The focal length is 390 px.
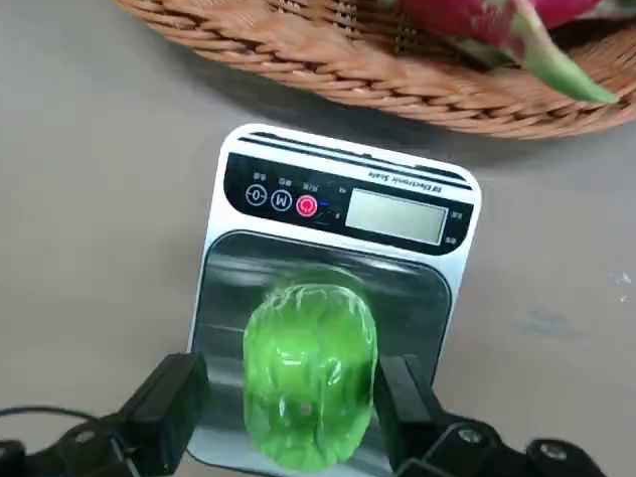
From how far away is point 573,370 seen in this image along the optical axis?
0.24 metres

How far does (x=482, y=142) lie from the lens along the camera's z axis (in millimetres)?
229

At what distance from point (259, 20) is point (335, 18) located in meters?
0.05

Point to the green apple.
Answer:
(309, 374)

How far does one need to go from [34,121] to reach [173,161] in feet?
0.29

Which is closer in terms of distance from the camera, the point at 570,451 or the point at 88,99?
the point at 570,451

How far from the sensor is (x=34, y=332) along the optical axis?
9.83 inches

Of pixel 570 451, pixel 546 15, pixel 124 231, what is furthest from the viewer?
pixel 124 231

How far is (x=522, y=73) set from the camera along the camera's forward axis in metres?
0.20

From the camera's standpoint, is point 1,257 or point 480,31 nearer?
point 480,31

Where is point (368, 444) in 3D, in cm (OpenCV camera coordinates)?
(3.0, 12.0, 22.4)

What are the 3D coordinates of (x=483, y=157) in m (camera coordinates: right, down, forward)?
(0.098, -0.048, 0.230)

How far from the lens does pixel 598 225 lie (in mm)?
234

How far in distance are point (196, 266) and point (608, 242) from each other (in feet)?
0.83

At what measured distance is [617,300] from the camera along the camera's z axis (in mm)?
239

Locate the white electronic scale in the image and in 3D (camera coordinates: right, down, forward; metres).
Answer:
(399, 213), at (0.045, -0.014, 0.217)

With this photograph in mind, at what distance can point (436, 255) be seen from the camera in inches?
8.60

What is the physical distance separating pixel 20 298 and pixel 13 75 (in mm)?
136

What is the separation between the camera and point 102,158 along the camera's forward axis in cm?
23.5
